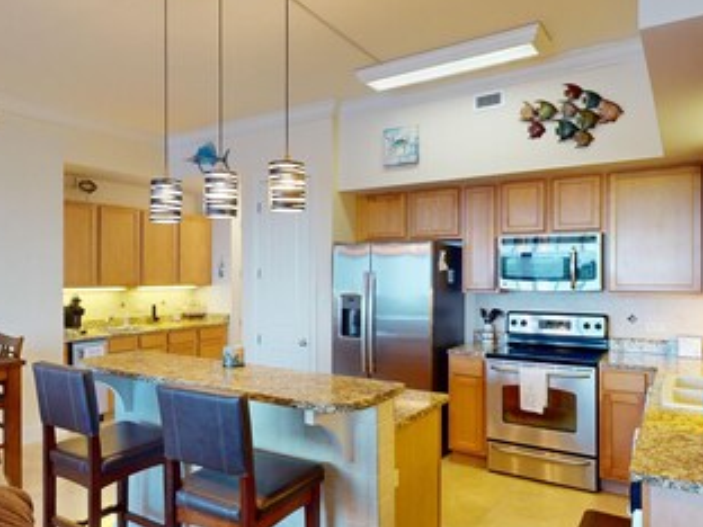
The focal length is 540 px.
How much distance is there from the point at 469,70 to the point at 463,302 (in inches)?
72.1

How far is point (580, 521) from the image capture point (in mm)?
3159

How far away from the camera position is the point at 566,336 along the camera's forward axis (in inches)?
161

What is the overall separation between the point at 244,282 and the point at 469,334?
2076mm

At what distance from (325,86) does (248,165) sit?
4.02ft

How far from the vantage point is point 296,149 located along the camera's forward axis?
4661 mm

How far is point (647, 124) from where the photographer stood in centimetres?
339

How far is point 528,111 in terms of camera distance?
3.75 m

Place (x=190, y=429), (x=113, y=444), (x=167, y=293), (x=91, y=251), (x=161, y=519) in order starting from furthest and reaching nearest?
(x=167, y=293)
(x=91, y=251)
(x=161, y=519)
(x=113, y=444)
(x=190, y=429)

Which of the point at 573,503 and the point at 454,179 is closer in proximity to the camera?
the point at 573,503

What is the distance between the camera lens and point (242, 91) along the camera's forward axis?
4185mm

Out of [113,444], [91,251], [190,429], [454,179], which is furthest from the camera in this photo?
[91,251]

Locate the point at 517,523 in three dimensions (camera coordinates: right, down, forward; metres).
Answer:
(0.94, 1.50, 3.11)

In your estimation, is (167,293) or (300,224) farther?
(167,293)

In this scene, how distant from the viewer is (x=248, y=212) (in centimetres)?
495

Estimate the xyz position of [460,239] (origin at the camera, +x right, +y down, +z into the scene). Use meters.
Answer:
(0.84, -0.18, 4.23)

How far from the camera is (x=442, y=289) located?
4.11 meters

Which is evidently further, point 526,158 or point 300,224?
point 300,224

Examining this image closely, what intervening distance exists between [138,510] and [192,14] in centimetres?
265

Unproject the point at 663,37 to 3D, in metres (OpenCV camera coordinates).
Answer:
(0.97, -0.70, 1.73)

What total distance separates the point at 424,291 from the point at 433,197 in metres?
0.83

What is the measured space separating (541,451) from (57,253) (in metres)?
4.16

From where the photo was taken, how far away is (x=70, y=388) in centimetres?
205
